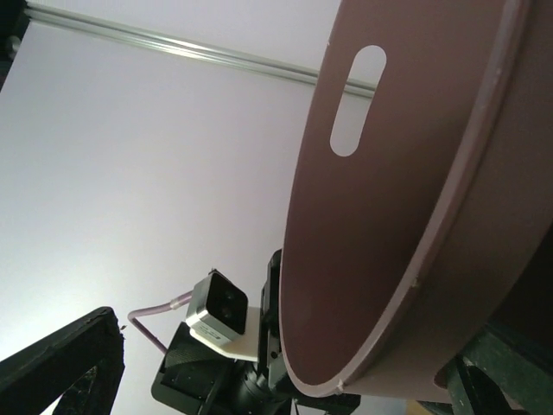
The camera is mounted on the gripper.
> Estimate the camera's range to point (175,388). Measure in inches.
The depth is 12.3 inches.
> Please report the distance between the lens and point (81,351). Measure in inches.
3.0 inches, roughly.
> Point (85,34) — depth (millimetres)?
Maybe 764 millimetres.
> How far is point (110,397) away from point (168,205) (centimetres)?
My estimate is 65.4 centimetres.
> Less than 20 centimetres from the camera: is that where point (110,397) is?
yes
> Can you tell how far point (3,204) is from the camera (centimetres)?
Roughly 66.7 centimetres from the viewpoint.
